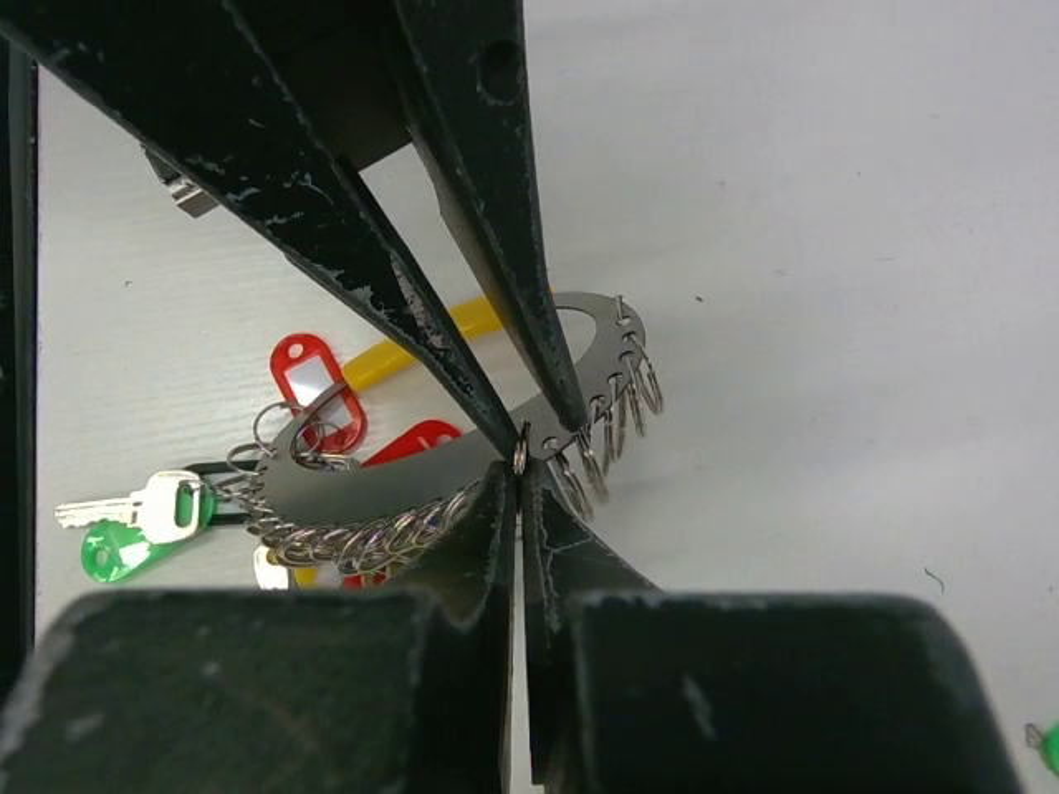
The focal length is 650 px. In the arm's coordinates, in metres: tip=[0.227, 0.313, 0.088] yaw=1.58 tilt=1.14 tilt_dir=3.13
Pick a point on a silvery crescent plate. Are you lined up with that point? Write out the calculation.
Silvery crescent plate: at (414, 472)
Spot straight below the gripper: (511, 504)
Error right in the image ≈ -0.028 m
Error up in the image ≈ 0.003 m
Image right, in the arm's axes = (cos(yaw), sin(yaw)) = (cos(1.58), sin(1.58)) = (-0.009, 1.000)
Image up, in the arm's axes = (-sin(yaw), cos(yaw)) = (-1.000, -0.009)
Move = error right * image right + error up * image up = -0.028 * (-0.009, 1.000) + 0.003 * (-1.000, -0.009) = (-0.003, -0.028) m
Target = tip + move = (0.227, 0.313) + (-0.003, -0.028) = (0.224, 0.285) m
Distance to move = sqrt((-0.003)^2 + (-0.028)^2) = 0.028 m
Lined up (within 0.02 m)? 0.028 >= 0.02, so no
